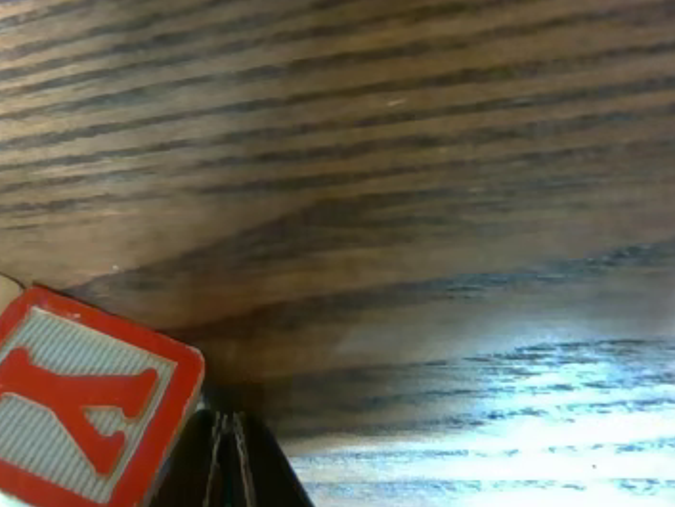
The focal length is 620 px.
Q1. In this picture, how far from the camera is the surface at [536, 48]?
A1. 5.9cm

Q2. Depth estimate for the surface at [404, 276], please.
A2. 7.6cm

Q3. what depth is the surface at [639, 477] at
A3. 8.7cm

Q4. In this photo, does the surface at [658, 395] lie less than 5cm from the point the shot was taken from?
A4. No

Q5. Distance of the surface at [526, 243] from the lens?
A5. 7.1cm

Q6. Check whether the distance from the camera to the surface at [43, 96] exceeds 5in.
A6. No

